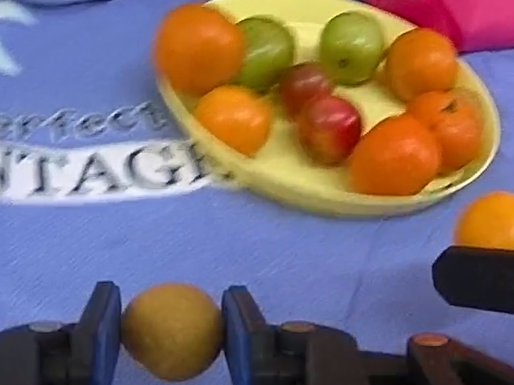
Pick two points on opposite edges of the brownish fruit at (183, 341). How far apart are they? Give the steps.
True size ≈ 2.5 cm
Endpoints: (140, 292), (208, 368)
Size in the image = √((208 − 140)² + (368 − 292)²) = 102 px
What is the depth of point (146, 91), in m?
0.316
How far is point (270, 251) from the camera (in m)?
0.235
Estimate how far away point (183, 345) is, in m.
0.135
